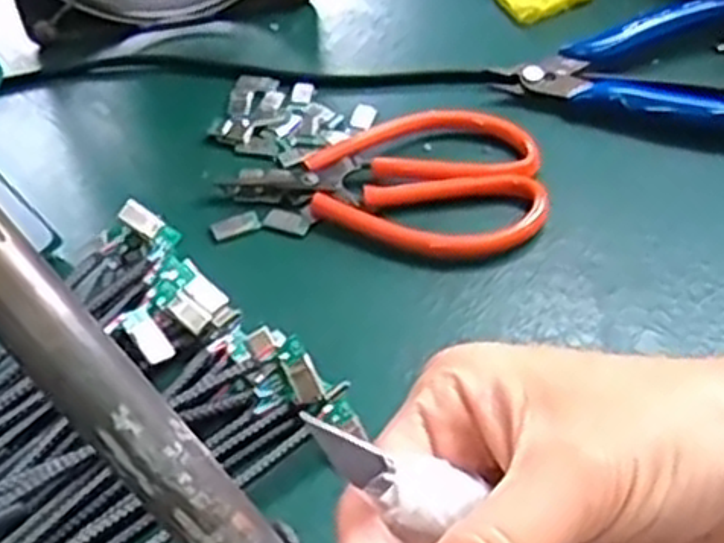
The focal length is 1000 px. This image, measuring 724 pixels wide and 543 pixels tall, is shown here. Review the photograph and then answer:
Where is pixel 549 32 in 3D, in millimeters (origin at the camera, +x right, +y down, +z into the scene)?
(82, -103, 425)

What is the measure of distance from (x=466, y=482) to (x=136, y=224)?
15.5 centimetres

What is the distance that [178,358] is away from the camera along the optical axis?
0.31 m

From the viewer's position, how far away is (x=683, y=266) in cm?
32.6

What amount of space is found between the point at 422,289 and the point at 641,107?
120 mm

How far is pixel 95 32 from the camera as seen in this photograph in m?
0.44

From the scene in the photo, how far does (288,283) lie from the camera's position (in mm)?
339

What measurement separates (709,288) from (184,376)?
0.555ft

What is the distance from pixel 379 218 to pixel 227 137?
0.07 meters

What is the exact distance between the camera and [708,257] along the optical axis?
0.33m

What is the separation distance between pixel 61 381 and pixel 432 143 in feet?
0.79

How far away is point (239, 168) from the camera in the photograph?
375mm

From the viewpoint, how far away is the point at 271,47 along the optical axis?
0.44m

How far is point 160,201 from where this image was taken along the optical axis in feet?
1.21

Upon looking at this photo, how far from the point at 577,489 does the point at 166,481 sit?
0.08 meters

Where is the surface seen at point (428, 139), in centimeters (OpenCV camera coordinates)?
(2.6, -5.1, 38.3)

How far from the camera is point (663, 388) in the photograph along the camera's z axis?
0.706 feet

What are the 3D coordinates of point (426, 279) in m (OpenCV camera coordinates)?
(0.022, 0.003, 0.337)
